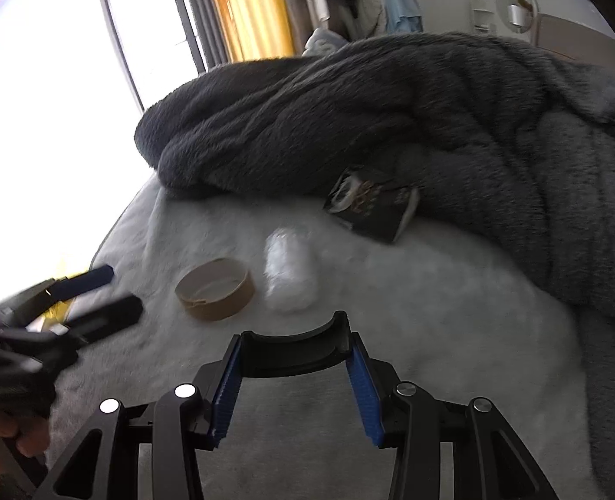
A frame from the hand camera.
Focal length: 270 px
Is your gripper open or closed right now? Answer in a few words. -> It is open.
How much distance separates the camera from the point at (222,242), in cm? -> 24.5 centimeters
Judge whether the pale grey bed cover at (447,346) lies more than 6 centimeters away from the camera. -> Yes
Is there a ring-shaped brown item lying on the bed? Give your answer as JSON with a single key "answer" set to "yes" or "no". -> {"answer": "yes"}
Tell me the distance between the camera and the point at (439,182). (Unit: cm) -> 20.6 centimeters
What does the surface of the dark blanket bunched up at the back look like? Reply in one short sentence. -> It looks fluffy and fuzzy, with thick folds.
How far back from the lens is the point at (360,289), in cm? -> 18.4 centimeters
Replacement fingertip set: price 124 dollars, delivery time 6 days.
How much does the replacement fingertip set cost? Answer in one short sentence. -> The replacement fingertip set costs 124 dollars.
